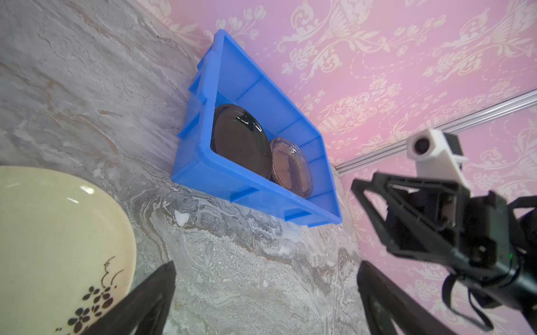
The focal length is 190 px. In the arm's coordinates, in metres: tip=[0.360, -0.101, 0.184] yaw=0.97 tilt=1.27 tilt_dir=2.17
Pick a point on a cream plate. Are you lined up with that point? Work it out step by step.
Cream plate: pixel (58, 232)
Where the gripper would land, going straight down: (134, 290)
Offset right in the picture: about -0.075 m
Offset up in the picture: about 0.035 m
Picture right, in the arm's axes = (cos(yaw), sin(yaw)) = (cos(0.97), sin(0.97)) = (0.565, 0.825)
Picture up, in the arm's axes = (-sin(yaw), cos(yaw)) = (-0.825, 0.565)
Move = offset right * picture right + offset up * picture up = -0.075 * (0.565, 0.825) + 0.035 * (-0.825, 0.565) = (-0.071, -0.042) m
Goal = tip + move = (0.360, -0.101) + (-0.071, -0.042) = (0.289, -0.143) m
Distance to move = sqrt((-0.071)^2 + (-0.042)^2) = 0.082 m
Lined up (within 0.02 m)? 0.082 >= 0.02, so no
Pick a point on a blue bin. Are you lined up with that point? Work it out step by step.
Blue bin: pixel (232, 185)
Where the gripper would land, going straight down: (134, 290)
Offset right in the picture: about 0.061 m
Offset up in the picture: about 0.117 m
Picture right, in the arm's axes = (cos(yaw), sin(yaw)) = (cos(0.97), sin(0.97)) = (0.565, 0.825)
Picture up, in the arm's axes = (-sin(yaw), cos(yaw)) = (-0.825, 0.565)
Move = offset right * picture right + offset up * picture up = 0.061 * (0.565, 0.825) + 0.117 * (-0.825, 0.565) = (-0.062, 0.116) m
Goal = tip + move = (0.360, -0.101) + (-0.062, 0.116) = (0.298, 0.015) m
Distance to move = sqrt((-0.062)^2 + 0.116^2) = 0.132 m
Lined up (within 0.02 m)? 0.132 >= 0.02, so no
